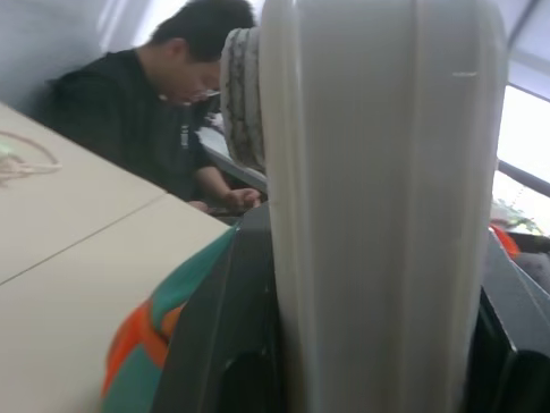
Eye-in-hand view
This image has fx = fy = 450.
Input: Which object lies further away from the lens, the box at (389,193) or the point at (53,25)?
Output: the point at (53,25)
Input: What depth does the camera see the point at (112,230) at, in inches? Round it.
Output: 23 inches
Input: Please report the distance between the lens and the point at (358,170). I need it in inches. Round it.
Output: 2 inches
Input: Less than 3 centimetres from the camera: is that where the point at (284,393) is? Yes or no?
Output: no
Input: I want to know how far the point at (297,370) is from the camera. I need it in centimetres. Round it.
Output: 6 centimetres
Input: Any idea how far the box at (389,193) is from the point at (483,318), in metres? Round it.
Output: 0.02 metres
